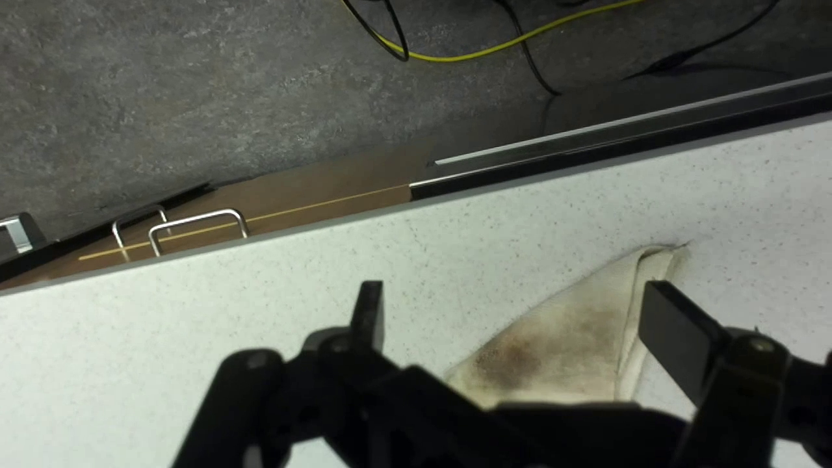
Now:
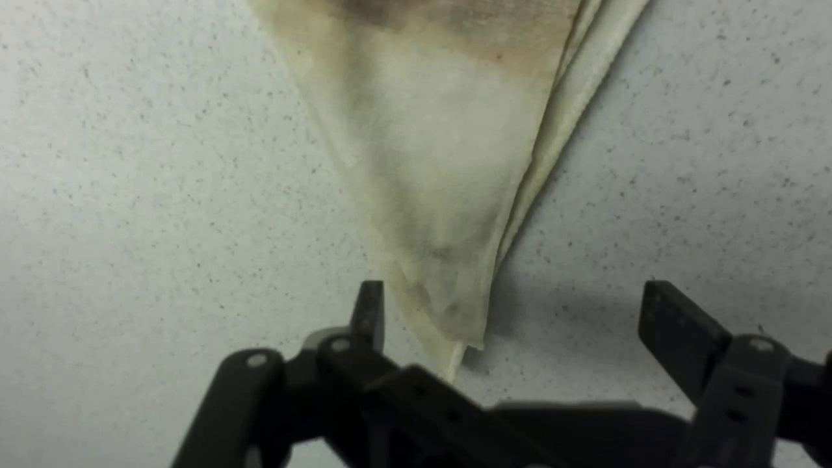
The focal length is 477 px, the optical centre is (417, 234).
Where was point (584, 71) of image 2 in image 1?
[625, 384]
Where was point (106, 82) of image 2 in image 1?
hidden
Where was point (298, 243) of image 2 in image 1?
out of view
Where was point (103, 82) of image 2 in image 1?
hidden
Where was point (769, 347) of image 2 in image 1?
on the gripper
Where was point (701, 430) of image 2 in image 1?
on the gripper
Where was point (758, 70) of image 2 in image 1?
hidden
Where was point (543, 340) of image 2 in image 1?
out of view
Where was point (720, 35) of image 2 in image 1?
hidden
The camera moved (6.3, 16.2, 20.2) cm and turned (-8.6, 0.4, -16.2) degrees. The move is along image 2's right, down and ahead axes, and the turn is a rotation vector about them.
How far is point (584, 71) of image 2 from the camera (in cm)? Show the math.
Same point in image 1: (625, 384)
Lens distortion: small
Without the rotation = (625, 384) rotated by (8.6, -0.4, 16.2) degrees = (574, 357)
Shift in y = 357 - 71 = 286 px
Pixels from centre = 357 - 234 = 123 px
Depth = (focal length × move down - pixels from centre × move ahead) / shift = (477 × 16.2 - 123 × 20.2) / 286 = (7727.4 - 2484.6) / 286 = 5242.8 / 286 = 18.3 cm
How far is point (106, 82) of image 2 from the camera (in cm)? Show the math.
Same point in image 1: hidden, so can't triangulate
Depth ≈ 23.6 cm
